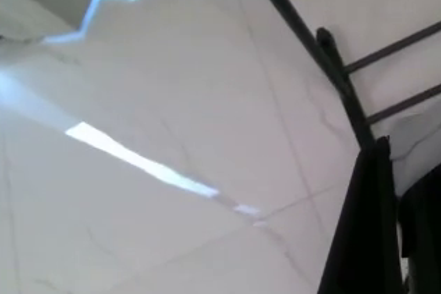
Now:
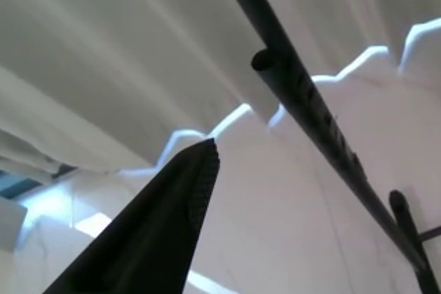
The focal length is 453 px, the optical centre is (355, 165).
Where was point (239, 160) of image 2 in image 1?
[168, 20]
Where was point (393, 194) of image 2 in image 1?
[319, 31]
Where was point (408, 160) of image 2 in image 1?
[335, 0]
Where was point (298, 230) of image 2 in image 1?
[230, 76]
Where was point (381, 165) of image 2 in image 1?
[309, 7]
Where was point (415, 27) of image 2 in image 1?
out of view
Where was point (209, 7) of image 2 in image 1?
out of view
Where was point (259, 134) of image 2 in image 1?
out of view
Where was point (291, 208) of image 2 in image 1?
[222, 56]
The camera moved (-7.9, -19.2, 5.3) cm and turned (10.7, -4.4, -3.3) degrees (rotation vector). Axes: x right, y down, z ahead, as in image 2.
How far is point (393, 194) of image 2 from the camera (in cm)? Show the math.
Same point in image 1: (319, 31)
Lens distortion: small
Corrected for the turn = (319, 31) rotated by (-10.7, 4.4, 3.3) degrees = (360, 119)
Disparity in y = 119 - 194 = -75 px
Pixels from centre = 119 - 165 = -46 px
Depth = (focal length · move down - pixels from centre · move ahead) / disparity = (453 · (-19.2) - (-46) · 5.3) / (-75) = (-8697.6 - (-243.8)) / (-75) = -8453.8 / (-75) = 112.7 cm
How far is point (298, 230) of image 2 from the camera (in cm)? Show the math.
Same point in image 1: (230, 76)
Lens distortion: small
Corrected for the turn = (230, 76) rotated by (-10.7, 4.4, 3.3) degrees = (272, 157)
Disparity in y = 157 - 230 = -73 px
Pixels from centre = 157 - 165 = -8 px
Depth = (focal length · move down - pixels from centre · move ahead) / disparity = (453 · (-19.2) - (-8) · 5.3) / (-73) = (-8697.6 - (-42.4)) / (-73) = -8655.2 / (-73) = 118.6 cm
